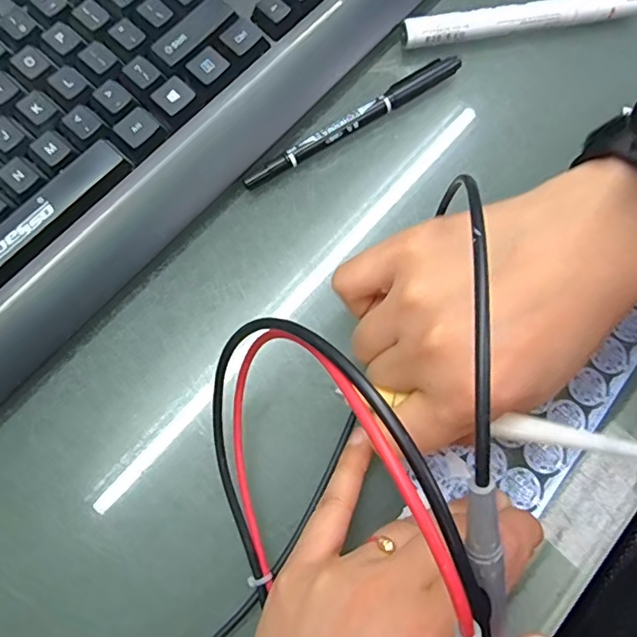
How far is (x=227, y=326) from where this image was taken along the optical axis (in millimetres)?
262

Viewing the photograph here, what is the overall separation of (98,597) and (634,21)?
42.0 centimetres

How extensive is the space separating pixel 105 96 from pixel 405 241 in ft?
0.532

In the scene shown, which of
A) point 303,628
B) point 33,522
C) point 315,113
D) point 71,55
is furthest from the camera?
point 315,113

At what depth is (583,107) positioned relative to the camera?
1.008 ft

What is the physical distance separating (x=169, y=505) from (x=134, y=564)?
1.06 inches

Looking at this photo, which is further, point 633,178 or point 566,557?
point 566,557

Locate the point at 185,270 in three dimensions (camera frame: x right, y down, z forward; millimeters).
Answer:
(-67, -24, 269)

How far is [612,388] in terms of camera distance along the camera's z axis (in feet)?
0.852

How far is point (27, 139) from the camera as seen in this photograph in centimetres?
24.8

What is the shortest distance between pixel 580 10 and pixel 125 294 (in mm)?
299

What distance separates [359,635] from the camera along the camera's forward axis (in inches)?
6.69

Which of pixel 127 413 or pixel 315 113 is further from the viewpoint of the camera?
pixel 315 113

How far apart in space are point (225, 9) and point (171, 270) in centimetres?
13.7

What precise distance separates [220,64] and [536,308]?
192 millimetres

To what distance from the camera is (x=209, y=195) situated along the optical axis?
276 millimetres

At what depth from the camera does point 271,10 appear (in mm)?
276

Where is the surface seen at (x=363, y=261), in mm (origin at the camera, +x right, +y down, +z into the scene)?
(19, -24, 222)

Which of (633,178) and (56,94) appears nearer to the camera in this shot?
(633,178)

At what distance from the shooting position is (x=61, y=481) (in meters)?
0.238

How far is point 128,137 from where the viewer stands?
253mm

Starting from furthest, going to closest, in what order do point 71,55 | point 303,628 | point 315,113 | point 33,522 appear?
point 315,113 → point 71,55 → point 33,522 → point 303,628

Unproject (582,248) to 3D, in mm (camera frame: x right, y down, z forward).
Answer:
(94, -25, 191)
